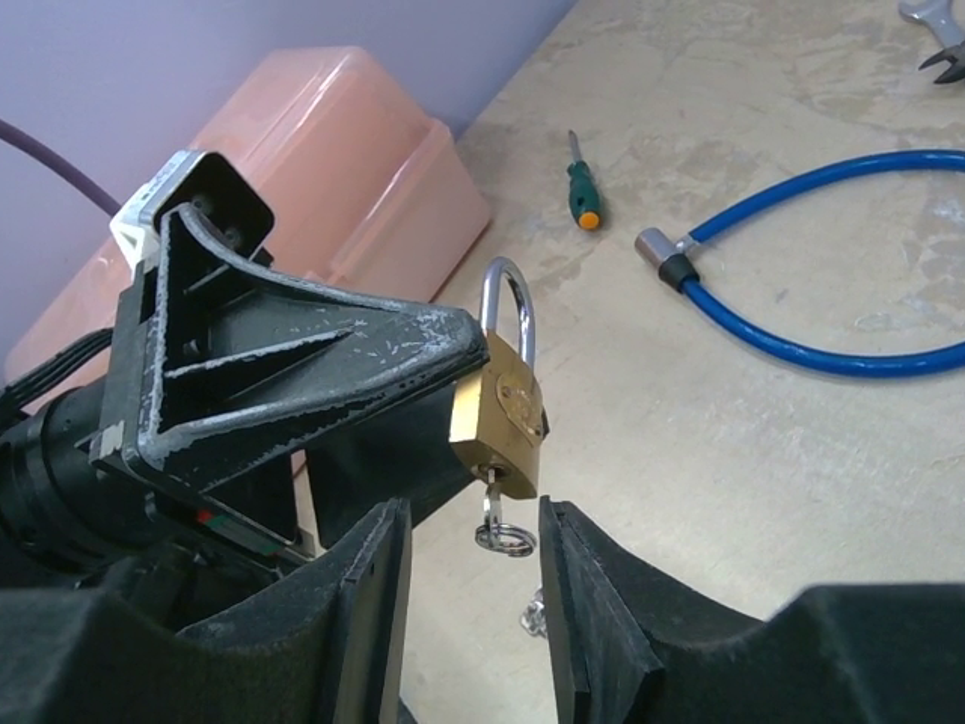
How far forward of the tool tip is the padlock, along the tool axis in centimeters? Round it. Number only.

2

